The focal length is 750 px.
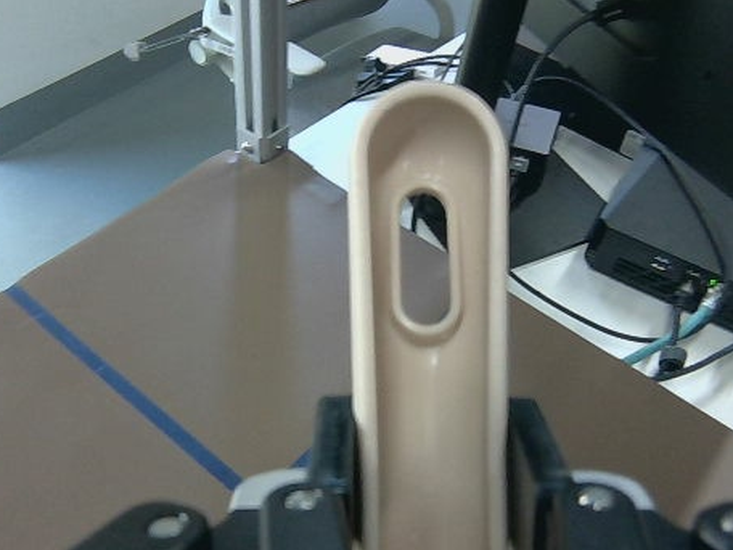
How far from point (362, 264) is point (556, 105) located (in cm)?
64.9

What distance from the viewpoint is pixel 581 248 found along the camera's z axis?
674mm

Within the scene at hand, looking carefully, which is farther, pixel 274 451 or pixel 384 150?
pixel 274 451

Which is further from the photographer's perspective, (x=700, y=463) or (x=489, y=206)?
(x=700, y=463)

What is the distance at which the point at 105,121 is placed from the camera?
194.6 centimetres

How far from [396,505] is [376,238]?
57 millimetres

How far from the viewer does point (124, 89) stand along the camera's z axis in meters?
2.023

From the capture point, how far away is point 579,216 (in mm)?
683

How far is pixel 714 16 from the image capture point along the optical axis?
0.486 m

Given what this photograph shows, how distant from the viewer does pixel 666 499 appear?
1.422 feet

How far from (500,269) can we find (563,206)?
0.567m

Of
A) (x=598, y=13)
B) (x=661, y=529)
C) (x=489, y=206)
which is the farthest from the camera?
(x=598, y=13)

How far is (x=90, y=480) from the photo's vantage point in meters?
0.422

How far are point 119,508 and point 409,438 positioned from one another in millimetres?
305

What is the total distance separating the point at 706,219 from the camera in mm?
644

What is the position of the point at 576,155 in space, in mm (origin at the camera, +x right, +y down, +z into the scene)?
(204, -117, 731)

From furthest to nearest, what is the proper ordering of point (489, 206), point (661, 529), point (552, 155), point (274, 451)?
point (552, 155), point (274, 451), point (489, 206), point (661, 529)

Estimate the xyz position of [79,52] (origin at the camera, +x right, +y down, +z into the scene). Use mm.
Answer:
(-703, -546, 1851)

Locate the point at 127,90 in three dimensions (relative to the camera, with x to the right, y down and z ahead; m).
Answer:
(-0.638, -0.493, 2.021)

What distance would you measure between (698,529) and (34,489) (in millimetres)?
396

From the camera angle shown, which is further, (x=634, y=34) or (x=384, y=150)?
(x=634, y=34)

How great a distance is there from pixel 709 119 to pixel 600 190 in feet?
0.620

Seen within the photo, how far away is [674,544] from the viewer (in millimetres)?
104
